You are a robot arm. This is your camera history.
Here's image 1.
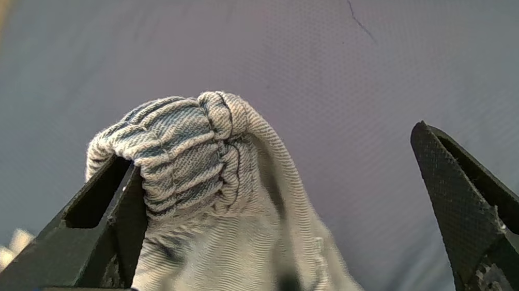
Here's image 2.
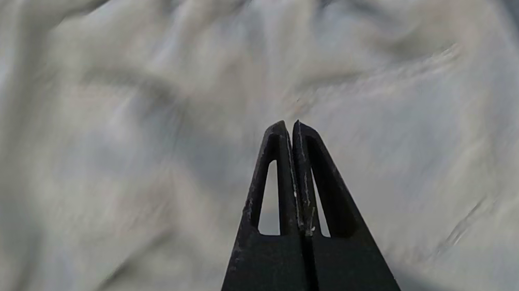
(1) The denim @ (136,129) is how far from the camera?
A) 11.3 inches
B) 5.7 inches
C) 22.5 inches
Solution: A)
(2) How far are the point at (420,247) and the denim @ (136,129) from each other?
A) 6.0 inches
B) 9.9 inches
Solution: B)
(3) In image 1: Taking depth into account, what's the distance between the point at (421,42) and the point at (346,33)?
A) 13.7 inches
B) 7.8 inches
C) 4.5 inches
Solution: C)
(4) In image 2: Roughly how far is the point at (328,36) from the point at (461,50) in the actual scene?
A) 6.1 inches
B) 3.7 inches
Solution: B)
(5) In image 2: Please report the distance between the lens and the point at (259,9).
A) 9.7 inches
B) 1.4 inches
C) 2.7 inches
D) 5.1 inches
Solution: A)
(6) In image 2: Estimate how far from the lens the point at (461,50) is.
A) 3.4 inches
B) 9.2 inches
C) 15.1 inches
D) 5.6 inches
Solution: B)
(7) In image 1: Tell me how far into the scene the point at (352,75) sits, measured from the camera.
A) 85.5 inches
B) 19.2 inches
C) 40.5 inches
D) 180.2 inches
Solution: B)
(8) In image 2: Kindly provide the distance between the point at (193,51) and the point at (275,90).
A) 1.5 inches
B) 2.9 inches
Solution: B)
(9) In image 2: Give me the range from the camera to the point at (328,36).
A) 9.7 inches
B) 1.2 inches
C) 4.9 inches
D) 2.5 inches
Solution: A)
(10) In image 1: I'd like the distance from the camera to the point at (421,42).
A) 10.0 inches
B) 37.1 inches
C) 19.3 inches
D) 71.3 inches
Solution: C)
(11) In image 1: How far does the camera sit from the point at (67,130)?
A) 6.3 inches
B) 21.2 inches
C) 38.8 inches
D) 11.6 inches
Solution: B)
